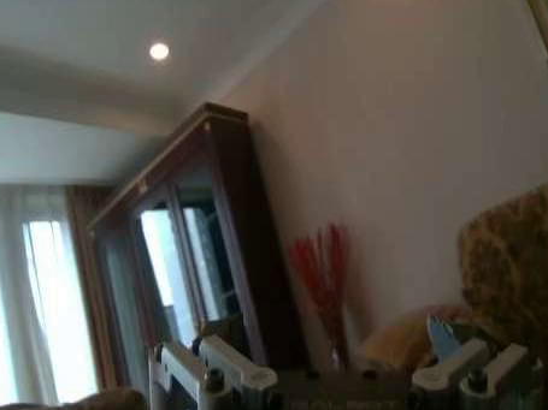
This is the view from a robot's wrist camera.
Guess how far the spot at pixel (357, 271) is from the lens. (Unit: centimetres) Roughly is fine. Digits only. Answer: 233
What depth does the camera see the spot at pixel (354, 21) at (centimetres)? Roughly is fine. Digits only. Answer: 236
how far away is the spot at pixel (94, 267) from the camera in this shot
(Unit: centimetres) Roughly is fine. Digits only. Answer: 351
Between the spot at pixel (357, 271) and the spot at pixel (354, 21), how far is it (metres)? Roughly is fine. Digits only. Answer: 1.15
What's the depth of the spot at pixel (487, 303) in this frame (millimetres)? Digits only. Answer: 1241
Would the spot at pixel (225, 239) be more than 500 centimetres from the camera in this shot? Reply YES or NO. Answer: NO
